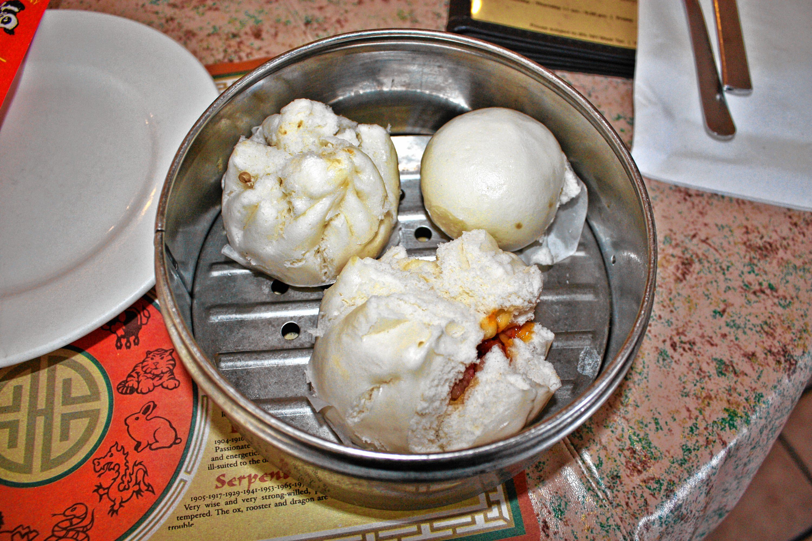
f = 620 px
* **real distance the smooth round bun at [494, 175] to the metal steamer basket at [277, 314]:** 10.0 centimeters
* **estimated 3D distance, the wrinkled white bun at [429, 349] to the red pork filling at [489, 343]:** 3.5 centimeters
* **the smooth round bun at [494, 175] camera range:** 23.6 centimeters
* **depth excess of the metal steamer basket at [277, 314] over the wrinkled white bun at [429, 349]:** 5.3 centimeters
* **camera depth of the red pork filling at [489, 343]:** 21.9 centimeters
